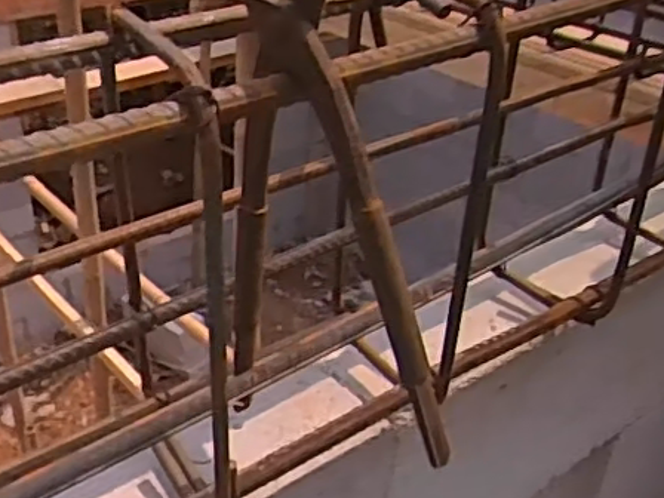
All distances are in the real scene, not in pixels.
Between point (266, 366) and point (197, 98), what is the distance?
15.0 cm

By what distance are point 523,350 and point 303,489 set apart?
0.656 ft

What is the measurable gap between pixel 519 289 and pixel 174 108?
15.68 inches

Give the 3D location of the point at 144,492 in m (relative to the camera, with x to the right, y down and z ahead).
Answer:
(-0.107, 0.139, 0.460)

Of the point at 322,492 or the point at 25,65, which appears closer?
the point at 25,65

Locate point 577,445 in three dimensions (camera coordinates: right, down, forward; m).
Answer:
(0.214, 0.173, 0.749)

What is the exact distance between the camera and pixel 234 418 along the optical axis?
1.685 ft

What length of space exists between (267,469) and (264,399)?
3.85 inches

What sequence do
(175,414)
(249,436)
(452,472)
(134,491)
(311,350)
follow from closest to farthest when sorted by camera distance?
(175,414), (311,350), (134,491), (249,436), (452,472)

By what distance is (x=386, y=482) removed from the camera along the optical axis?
0.547m

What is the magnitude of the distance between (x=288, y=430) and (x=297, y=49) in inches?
10.69

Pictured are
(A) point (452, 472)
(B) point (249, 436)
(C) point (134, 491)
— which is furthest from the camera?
(A) point (452, 472)

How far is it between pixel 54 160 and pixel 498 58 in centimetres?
20.9

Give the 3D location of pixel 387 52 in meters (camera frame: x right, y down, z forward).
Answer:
(0.023, -0.082, 0.353)

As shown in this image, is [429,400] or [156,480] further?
[156,480]

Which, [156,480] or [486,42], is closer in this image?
[486,42]

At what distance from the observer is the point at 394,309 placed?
336 millimetres

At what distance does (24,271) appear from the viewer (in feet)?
1.228

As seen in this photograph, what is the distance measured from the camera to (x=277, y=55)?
31.6 cm

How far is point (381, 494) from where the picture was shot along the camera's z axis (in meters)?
0.554

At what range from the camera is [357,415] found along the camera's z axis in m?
0.475

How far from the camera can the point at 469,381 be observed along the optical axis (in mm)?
571

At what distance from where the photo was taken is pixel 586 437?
76.1cm
